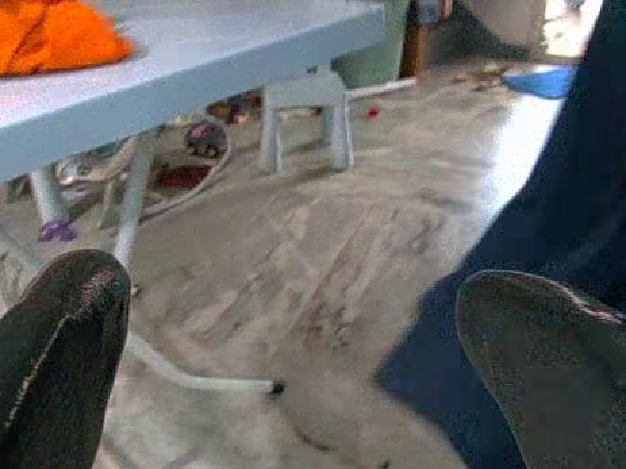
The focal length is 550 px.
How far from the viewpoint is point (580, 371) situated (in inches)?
2.87

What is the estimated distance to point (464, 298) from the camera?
10.4 cm

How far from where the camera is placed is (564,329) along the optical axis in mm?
78

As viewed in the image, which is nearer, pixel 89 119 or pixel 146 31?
pixel 89 119

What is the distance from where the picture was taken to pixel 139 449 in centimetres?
96.6

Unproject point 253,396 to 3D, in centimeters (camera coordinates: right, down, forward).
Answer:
(-12.0, 32.8, 108.0)

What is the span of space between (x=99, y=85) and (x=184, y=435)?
2.407ft

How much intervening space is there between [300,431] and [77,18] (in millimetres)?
797

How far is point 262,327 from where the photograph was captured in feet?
4.124

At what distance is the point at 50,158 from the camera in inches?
17.02

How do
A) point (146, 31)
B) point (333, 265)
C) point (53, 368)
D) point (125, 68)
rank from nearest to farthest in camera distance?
1. point (53, 368)
2. point (125, 68)
3. point (146, 31)
4. point (333, 265)

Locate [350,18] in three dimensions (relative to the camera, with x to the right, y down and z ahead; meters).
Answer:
(0.045, -0.266, 0.688)

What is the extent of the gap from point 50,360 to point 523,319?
68 millimetres

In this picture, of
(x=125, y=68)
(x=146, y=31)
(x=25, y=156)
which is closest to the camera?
(x=25, y=156)

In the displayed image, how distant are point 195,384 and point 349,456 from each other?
12.10 inches

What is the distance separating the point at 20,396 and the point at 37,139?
16.49 inches

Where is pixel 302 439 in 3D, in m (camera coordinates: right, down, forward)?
(-0.021, 0.383, 0.998)

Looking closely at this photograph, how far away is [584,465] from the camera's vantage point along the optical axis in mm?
73

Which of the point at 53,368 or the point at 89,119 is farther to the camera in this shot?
the point at 89,119

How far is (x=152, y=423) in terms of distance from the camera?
1016 mm

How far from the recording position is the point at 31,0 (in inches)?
21.78

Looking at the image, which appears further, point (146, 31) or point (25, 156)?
point (146, 31)
